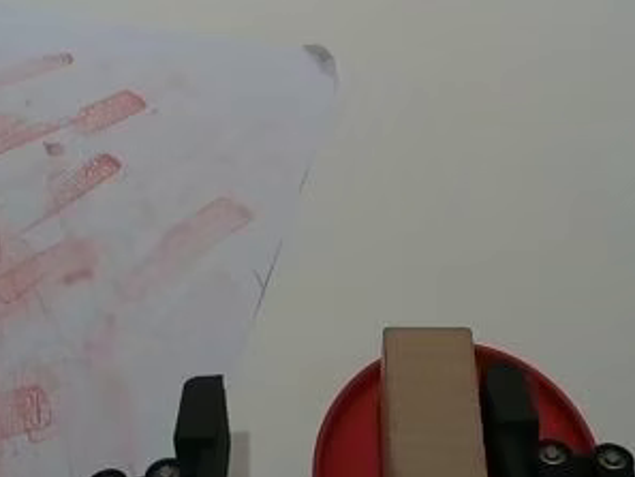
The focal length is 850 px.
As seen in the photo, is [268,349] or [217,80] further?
[217,80]

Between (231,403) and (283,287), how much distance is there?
3.5 centimetres

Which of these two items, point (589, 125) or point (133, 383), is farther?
point (589, 125)

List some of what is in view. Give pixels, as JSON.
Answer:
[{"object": "stamp", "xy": [430, 448]}]

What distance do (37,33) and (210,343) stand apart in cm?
12.5

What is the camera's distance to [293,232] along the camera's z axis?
9.34 inches

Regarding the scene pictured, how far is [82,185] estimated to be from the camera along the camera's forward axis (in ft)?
0.799

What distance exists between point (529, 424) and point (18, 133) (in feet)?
0.571

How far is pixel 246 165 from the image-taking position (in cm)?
24.7

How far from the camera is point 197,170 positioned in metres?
0.246

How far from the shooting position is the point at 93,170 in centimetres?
24.6

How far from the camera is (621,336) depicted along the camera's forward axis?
0.218 metres

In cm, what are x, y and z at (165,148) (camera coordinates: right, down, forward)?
(-4.5, -2.7, 24.9)

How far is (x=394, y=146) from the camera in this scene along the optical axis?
0.249 m

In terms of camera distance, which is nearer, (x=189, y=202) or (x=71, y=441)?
(x=71, y=441)

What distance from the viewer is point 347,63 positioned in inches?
10.39

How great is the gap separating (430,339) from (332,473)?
4.5cm

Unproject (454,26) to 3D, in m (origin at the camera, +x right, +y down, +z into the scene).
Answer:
(0.045, -0.069, 0.271)
